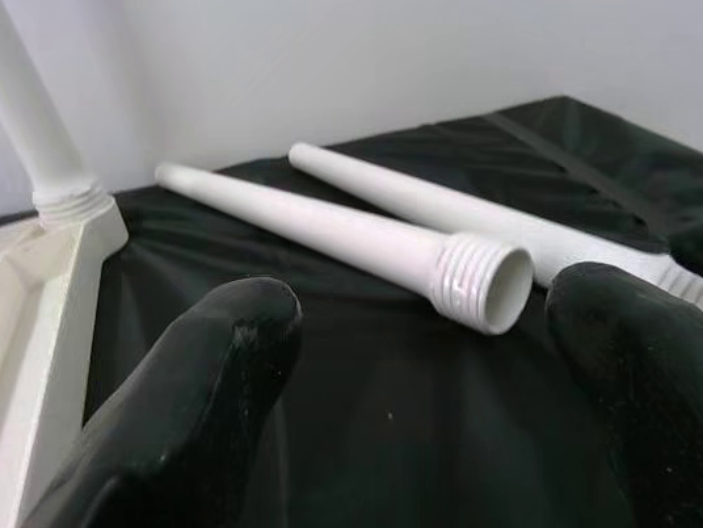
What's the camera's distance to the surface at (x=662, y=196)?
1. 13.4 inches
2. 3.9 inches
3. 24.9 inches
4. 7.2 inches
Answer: 1
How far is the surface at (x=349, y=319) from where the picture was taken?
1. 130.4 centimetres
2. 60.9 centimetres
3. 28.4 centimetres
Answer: 3
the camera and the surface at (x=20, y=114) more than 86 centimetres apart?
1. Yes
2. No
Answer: 2
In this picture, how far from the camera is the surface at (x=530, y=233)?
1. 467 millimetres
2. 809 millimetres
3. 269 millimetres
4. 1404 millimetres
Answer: 3
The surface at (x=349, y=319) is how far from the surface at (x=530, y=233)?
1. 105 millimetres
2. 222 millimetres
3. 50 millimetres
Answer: 1
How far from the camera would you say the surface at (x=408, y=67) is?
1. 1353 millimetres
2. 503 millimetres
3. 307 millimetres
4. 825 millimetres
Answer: 2
